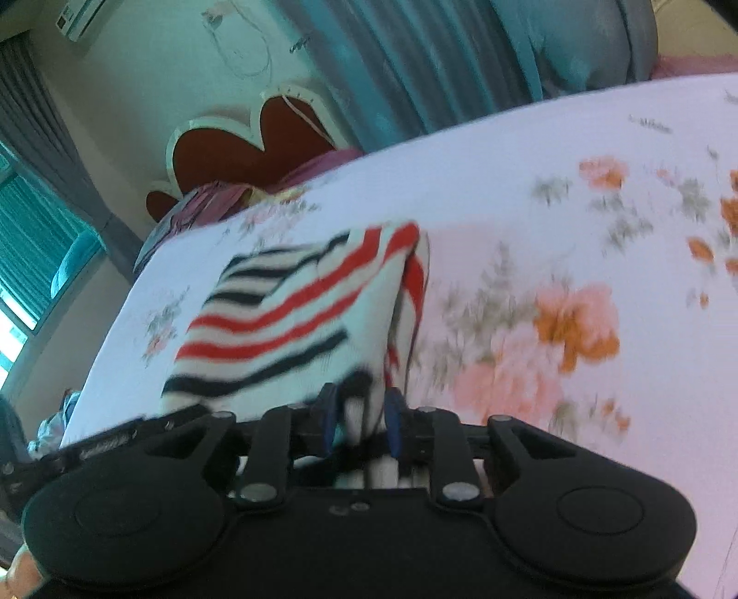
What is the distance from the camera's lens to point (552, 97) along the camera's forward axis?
1.069 m

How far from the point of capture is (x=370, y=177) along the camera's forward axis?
0.464 metres

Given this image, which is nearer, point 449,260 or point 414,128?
point 449,260

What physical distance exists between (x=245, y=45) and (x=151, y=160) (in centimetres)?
98.3

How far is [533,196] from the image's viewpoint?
0.276 m

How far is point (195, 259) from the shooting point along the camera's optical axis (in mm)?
578

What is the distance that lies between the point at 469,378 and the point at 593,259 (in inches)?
4.98

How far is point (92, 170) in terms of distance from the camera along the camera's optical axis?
1.588 meters

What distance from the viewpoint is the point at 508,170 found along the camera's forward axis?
32.3 cm

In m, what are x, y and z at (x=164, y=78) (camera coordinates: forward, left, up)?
(1.309, 1.094, 1.293)

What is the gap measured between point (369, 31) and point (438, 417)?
5.043 ft

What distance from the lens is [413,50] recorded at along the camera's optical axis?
1.097 m

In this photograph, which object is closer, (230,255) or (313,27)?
(230,255)

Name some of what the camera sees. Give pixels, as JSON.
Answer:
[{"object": "window", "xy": [18, 295]}]

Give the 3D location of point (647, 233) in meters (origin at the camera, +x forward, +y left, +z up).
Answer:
(0.189, -0.212, 0.061)

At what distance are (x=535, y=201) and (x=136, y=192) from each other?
247.6 cm

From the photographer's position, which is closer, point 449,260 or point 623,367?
point 623,367

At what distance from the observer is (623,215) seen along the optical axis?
21.1cm
